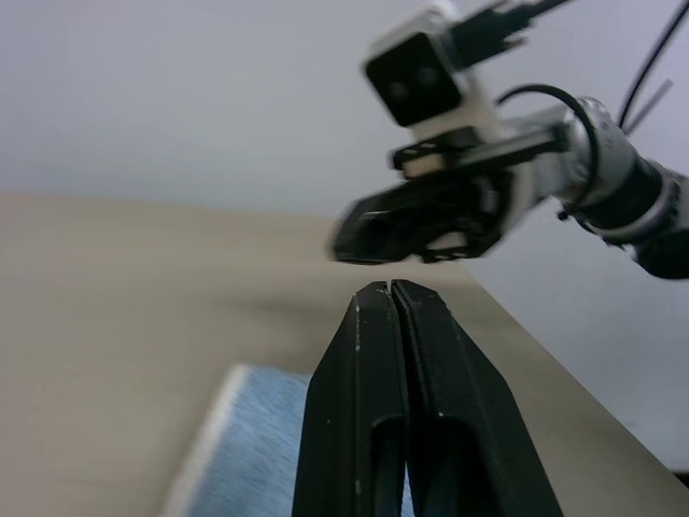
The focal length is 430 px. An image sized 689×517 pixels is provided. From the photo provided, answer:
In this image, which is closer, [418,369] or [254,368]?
[418,369]

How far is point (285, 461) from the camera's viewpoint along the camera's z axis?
0.198 metres

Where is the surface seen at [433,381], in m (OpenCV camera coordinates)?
(0.013, 0.018, 0.063)

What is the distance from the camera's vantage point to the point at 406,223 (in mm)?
213

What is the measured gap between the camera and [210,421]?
214 mm

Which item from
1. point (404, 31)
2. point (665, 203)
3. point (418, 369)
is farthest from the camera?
point (665, 203)

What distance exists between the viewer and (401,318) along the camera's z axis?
7.8 cm

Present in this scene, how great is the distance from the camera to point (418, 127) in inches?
8.52

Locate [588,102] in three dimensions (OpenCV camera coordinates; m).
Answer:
(0.150, -0.097, 0.259)

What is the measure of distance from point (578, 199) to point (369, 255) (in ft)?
0.513

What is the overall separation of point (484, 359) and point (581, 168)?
0.763ft

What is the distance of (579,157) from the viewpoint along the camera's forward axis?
0.830ft

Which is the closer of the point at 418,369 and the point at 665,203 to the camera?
the point at 418,369

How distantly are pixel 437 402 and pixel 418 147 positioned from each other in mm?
172

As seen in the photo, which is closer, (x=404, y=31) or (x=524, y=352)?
(x=404, y=31)

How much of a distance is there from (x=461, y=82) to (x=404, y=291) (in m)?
0.149

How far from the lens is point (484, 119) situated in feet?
0.675

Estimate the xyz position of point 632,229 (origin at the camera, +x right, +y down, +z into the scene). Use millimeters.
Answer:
(198, -21, 289)

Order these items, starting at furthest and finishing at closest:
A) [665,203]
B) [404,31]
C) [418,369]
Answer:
[665,203], [404,31], [418,369]

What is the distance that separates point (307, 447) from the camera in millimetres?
61

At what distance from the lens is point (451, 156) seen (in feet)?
0.660

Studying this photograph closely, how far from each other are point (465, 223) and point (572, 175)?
0.094m

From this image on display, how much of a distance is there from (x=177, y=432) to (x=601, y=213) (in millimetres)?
294
